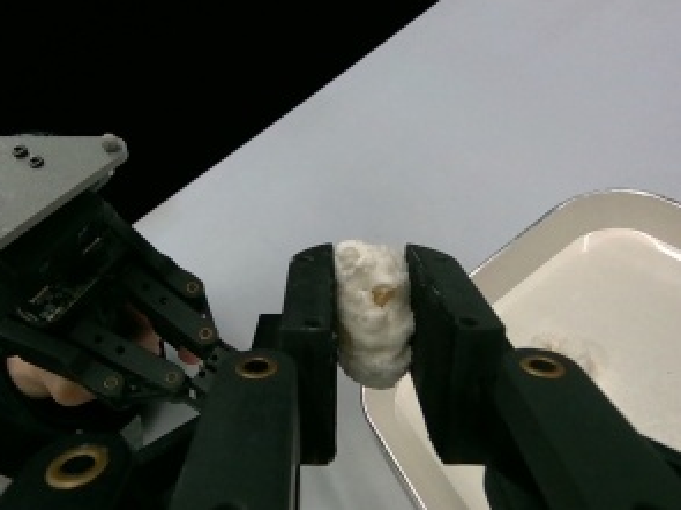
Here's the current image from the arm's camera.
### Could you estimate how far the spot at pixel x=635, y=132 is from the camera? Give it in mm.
272

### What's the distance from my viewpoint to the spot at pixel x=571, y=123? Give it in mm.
302

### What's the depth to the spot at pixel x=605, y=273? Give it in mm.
221

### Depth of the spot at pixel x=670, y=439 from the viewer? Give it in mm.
168

